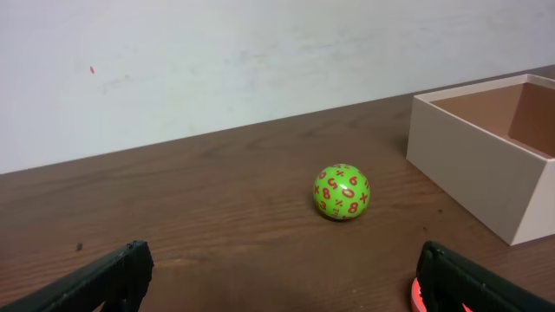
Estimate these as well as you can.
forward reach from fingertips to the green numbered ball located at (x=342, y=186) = 192 millimetres.
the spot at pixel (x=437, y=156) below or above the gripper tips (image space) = Above.
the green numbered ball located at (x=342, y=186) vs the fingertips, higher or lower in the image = Higher.
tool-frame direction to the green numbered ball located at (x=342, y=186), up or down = Down.
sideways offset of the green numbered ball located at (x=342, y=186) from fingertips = Right by 69 millimetres.
